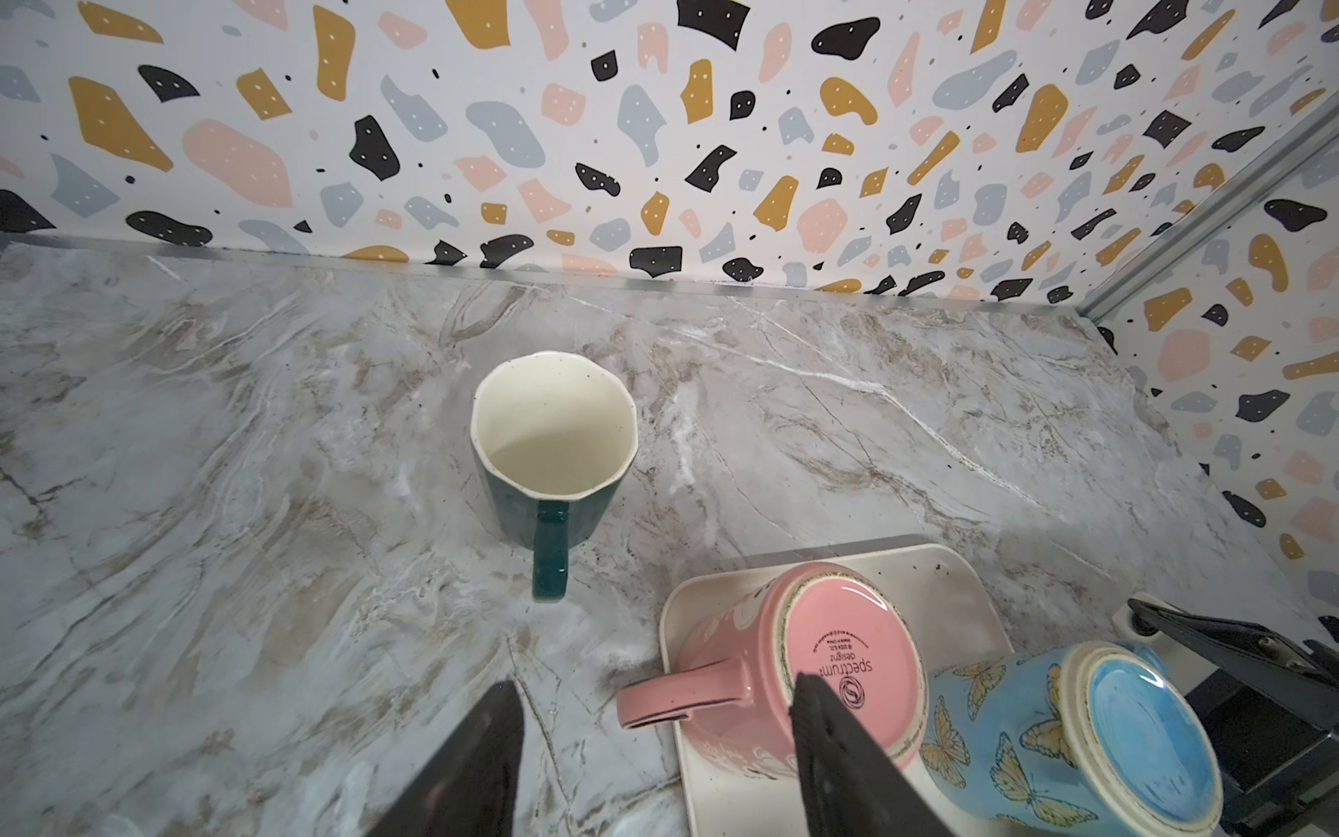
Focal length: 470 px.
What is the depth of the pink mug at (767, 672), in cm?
21.9
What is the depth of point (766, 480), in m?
0.388
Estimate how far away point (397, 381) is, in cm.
35.1
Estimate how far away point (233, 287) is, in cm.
35.5
